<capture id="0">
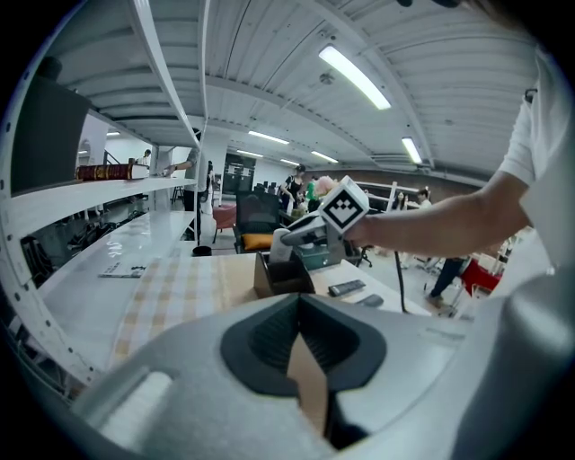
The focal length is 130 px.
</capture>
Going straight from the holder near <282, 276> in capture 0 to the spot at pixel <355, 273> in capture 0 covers 363 millimetres.
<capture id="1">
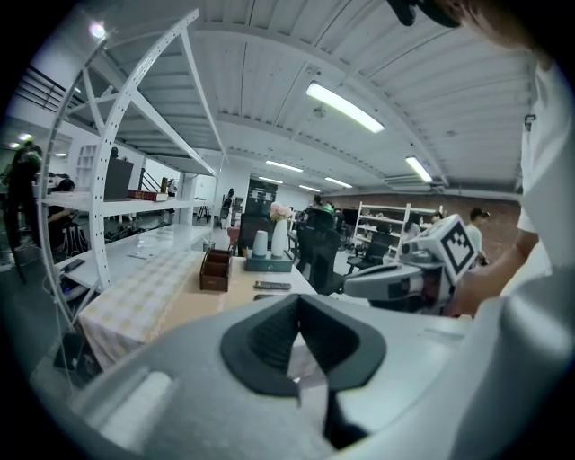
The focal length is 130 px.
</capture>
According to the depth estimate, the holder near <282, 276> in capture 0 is 329 millimetres from the camera.
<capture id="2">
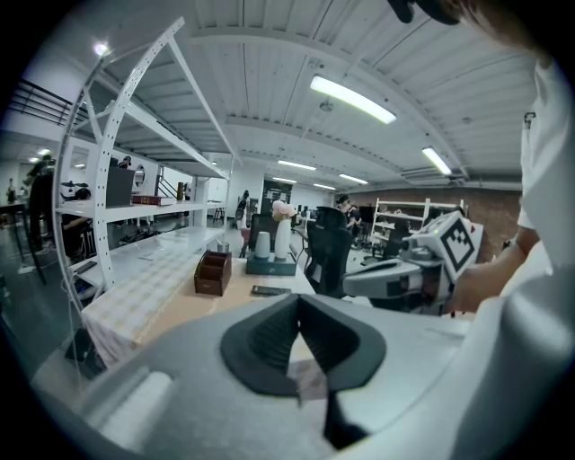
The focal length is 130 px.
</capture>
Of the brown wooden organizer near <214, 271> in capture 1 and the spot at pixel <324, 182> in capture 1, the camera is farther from the spot at pixel <324, 182> in capture 1.
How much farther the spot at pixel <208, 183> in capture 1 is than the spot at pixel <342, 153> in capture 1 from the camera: 1464 millimetres.
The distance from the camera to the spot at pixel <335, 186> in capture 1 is 5113 millimetres.
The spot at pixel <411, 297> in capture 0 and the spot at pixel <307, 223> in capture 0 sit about 2330 millimetres from each other.
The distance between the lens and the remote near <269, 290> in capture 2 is 487 millimetres.
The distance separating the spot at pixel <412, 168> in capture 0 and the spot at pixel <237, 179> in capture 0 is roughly 5775 millimetres.
